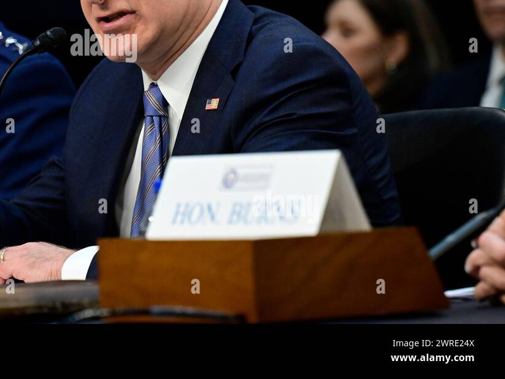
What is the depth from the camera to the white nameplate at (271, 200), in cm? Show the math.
Edge pixels: (145, 231), (370, 223)
Physical span across the line of sight: about 26.6 cm
Span in the image = sqrt((370 - 145)^2 + (231 - 223)^2) = 225 px
Focal length: about 1180 px
Distance = focal length * physical span / span in the image = 1180 * 26.6 / 225 = 139.5 cm
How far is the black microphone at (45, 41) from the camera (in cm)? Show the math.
Edge pixels: (28, 50), (65, 30)
Physical span across the line of sight: about 7.7 cm
Span in the image = sqrt((65 - 28)^2 + (50 - 30)^2) = 42 px
Distance = focal length * physical span / span in the image = 1180 * 7.7 / 42 = 216.3 cm
